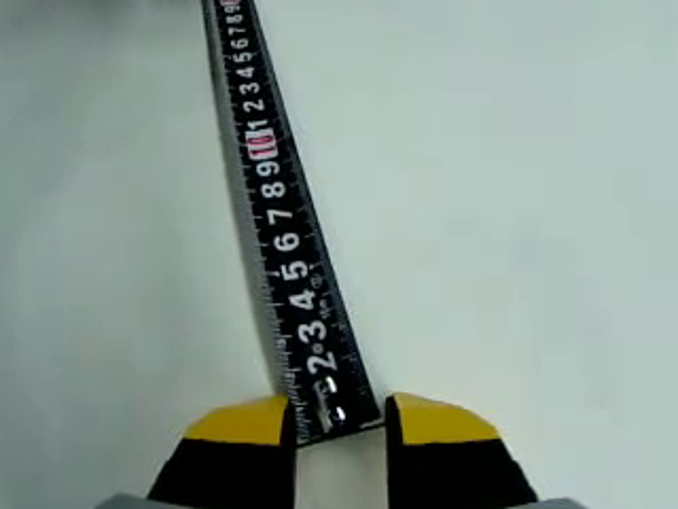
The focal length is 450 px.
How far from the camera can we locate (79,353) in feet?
0.440

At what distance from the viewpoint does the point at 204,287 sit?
0.480 feet

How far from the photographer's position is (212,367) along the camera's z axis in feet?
0.447

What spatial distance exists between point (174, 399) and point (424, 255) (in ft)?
0.317

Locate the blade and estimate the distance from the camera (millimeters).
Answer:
[270,196], 150 millimeters

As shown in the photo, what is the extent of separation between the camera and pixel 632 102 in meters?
0.189

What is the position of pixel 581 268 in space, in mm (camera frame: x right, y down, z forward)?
(92, 8, 153)

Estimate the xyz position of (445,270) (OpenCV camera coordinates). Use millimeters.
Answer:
(37, 6, 152)

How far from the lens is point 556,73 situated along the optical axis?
0.633 ft

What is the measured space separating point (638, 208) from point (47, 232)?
0.247 metres

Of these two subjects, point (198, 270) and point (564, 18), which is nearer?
point (198, 270)

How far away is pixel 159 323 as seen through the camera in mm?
141

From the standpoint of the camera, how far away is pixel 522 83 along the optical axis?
18.8cm

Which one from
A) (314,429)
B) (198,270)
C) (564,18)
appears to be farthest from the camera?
(564,18)

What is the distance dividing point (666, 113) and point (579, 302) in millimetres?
135

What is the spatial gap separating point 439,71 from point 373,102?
39 mm

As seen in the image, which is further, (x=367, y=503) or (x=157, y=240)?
(x=157, y=240)

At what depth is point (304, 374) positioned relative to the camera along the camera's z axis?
0.121 metres
